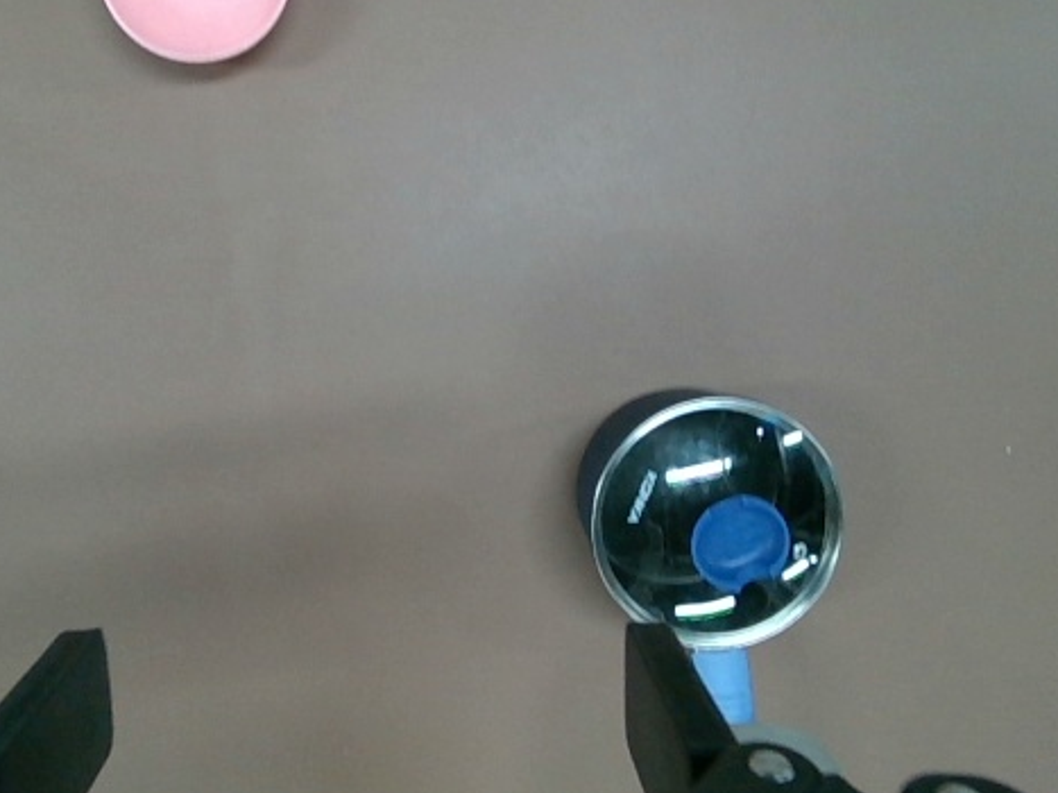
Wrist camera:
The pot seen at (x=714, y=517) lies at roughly 560 millimeters from the camera.
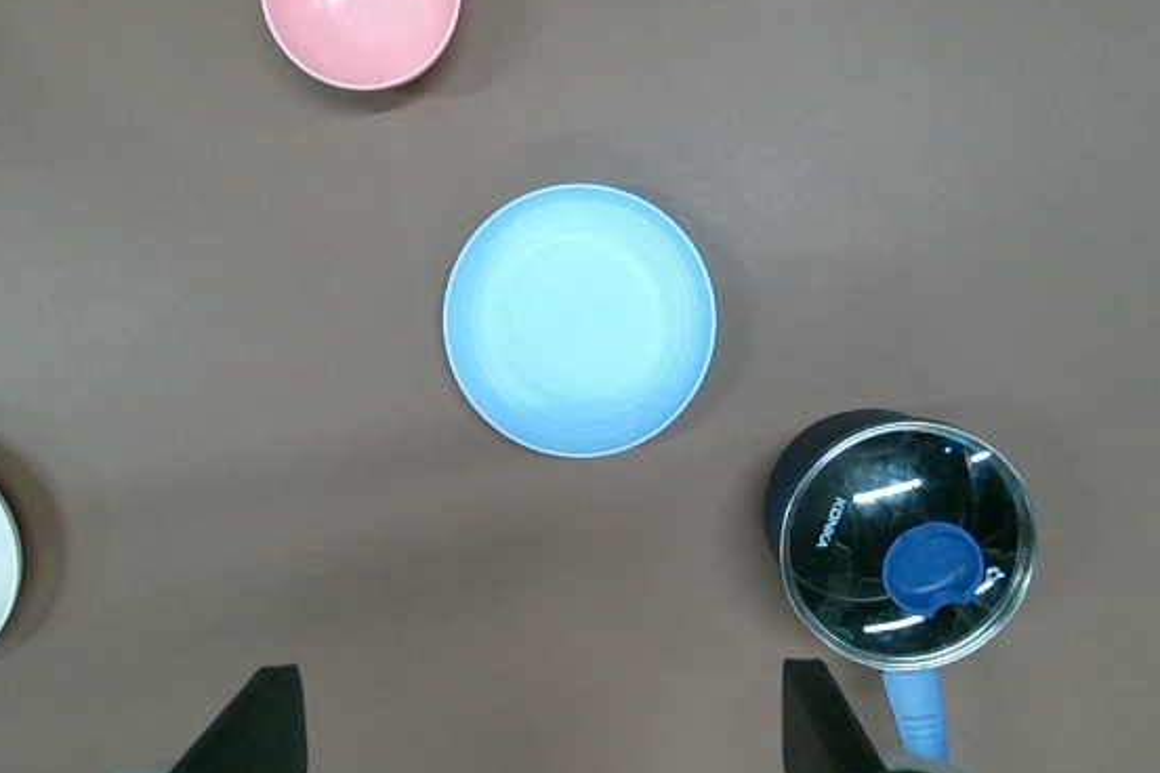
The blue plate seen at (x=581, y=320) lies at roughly 611 millimeters from the camera.
